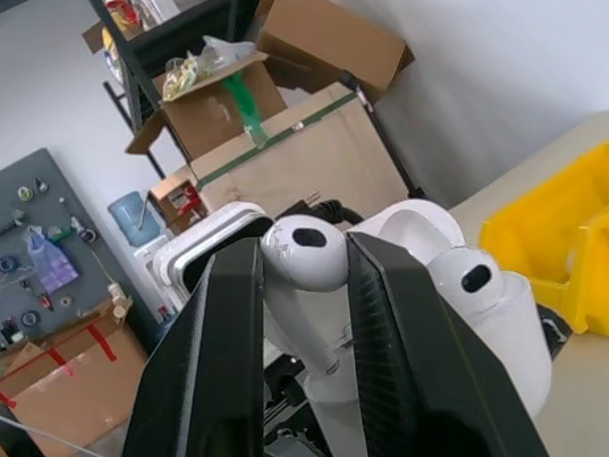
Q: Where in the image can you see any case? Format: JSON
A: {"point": [492, 309]}
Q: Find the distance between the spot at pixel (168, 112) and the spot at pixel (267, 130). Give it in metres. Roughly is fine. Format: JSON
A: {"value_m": 0.21}
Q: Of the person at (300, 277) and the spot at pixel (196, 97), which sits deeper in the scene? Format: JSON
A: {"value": null}
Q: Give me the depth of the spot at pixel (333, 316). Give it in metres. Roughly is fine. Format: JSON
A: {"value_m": 0.12}
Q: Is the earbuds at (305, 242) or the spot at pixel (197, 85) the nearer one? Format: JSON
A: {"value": "earbuds at (305, 242)"}
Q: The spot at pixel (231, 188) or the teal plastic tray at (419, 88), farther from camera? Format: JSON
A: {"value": null}
